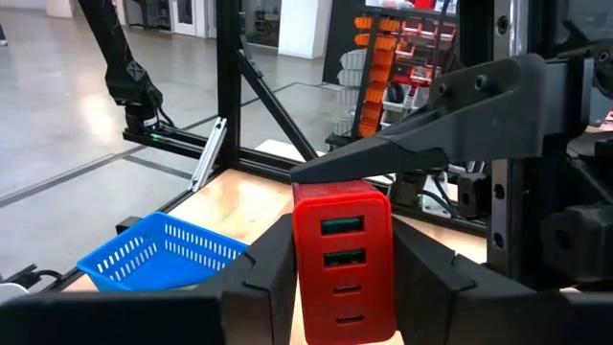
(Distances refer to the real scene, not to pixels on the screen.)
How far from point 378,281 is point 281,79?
496.7 cm

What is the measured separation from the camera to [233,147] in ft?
2.087

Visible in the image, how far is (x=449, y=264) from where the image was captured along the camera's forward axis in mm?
68

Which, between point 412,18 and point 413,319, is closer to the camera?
point 413,319

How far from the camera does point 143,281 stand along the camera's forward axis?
14.66 inches

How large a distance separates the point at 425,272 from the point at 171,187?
226.3 centimetres

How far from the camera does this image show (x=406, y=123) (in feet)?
0.405

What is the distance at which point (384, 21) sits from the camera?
83.30 inches

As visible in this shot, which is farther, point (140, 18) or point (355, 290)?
point (140, 18)

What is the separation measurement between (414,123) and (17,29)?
21.042ft

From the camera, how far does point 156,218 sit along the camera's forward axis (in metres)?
0.404

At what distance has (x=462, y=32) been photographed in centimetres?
13.5

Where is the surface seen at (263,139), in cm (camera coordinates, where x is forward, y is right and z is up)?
(282.5, -40.1, 31.1)

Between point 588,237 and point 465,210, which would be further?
point 465,210

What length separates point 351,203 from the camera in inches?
3.35

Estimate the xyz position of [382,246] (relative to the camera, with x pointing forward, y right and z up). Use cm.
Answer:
(8.8, 2.1, -2.1)

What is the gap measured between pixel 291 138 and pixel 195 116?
274.7cm

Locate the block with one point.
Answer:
(343, 260)
